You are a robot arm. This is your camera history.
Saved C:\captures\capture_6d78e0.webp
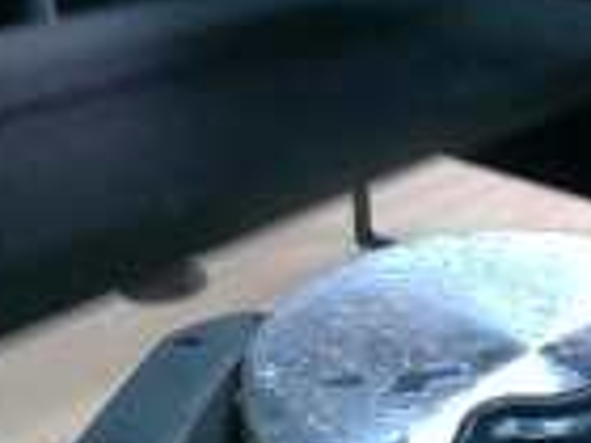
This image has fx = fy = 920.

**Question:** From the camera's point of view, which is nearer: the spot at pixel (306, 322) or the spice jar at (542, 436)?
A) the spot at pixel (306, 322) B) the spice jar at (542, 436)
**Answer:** B)

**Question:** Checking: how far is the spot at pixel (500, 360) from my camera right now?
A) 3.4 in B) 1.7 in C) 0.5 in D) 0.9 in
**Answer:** A)

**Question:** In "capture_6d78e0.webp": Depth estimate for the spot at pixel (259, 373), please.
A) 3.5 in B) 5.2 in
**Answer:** A)

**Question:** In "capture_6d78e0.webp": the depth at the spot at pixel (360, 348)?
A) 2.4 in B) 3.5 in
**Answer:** B)

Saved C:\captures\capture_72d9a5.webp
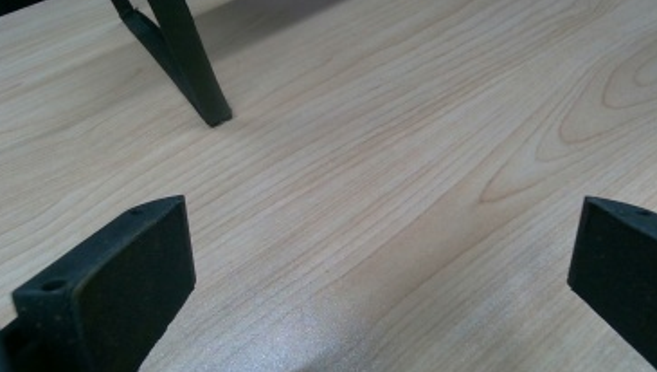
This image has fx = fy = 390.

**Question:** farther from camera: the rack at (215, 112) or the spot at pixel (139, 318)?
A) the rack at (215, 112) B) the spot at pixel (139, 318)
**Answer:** A)

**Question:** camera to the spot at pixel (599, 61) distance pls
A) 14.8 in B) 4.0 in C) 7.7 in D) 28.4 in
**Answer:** C)

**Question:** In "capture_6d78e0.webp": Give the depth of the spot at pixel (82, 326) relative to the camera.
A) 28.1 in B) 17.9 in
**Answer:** B)

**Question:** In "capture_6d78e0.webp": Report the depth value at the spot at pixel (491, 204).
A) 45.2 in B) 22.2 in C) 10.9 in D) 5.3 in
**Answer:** B)

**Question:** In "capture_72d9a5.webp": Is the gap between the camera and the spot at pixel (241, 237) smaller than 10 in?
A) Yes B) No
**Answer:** A)

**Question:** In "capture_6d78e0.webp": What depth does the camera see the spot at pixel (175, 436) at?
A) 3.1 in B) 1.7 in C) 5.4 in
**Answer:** A)

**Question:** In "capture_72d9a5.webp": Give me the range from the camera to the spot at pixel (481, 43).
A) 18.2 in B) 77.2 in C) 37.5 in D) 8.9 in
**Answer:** D)

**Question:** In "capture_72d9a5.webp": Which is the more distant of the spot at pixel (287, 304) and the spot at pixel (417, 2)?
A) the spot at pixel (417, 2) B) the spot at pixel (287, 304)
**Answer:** A)

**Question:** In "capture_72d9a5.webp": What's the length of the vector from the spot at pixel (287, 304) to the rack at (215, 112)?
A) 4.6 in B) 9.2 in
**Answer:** A)

